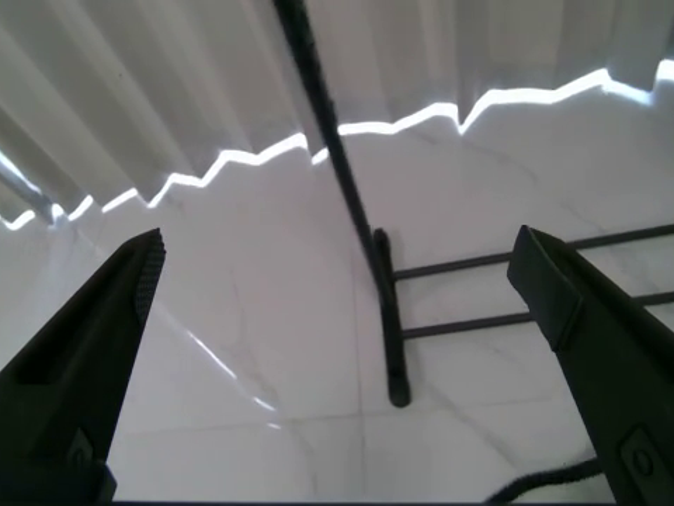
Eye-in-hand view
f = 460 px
How far into the scene is point (322, 214), counting from the camera?
1. 5.09 m 2. 0.56 m 3. 1.17 m 4. 2.44 m
3
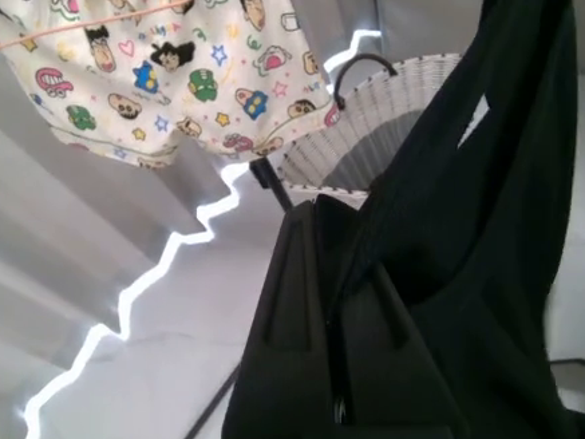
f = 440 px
How far into the scene is point (135, 359), counting from the camera?
1. 0.32 m 2. 1.26 m 3. 0.63 m
2
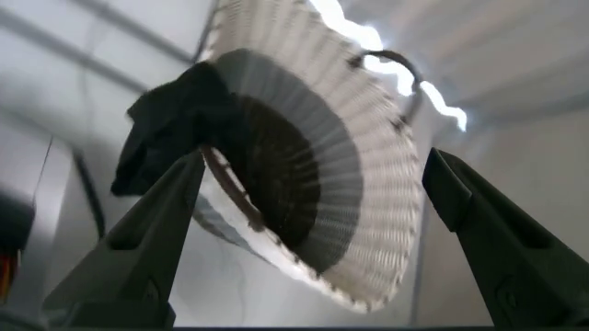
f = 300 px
How far into the scene is point (464, 131), counting from the camera?
1. 1.21 m 2. 2.01 m
1
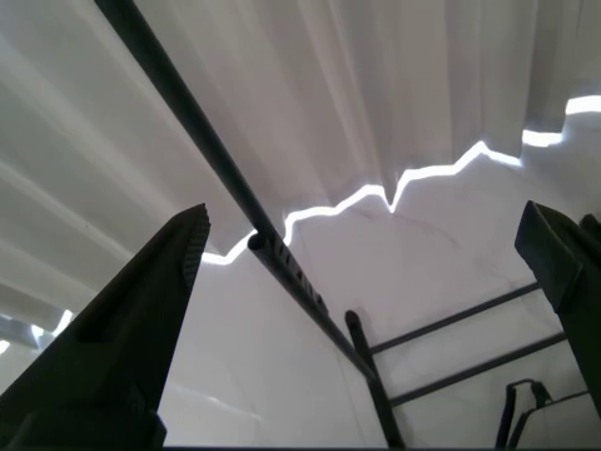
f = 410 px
How far into the scene is point (346, 269), counting from the camera?
1. 1.24 m 2. 1.83 m
1
